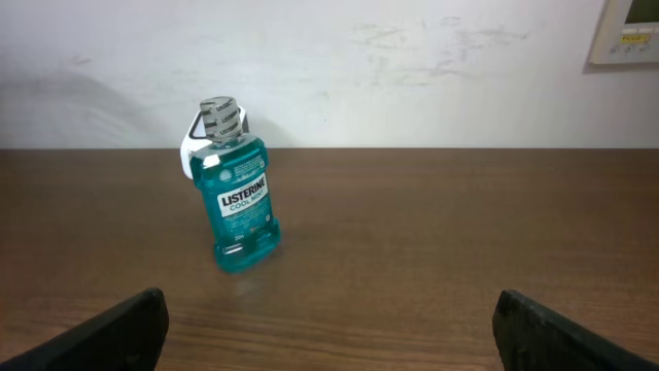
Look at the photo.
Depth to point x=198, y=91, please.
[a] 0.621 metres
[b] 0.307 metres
a
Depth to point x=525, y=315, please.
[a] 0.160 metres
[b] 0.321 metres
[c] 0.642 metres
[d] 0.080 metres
d
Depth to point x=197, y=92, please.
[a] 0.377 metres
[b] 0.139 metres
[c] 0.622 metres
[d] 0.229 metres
c
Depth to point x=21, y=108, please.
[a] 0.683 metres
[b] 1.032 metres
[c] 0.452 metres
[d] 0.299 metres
a
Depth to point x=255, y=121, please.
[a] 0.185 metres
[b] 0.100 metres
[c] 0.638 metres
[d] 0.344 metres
c
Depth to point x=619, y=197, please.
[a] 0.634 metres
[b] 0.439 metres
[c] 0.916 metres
b
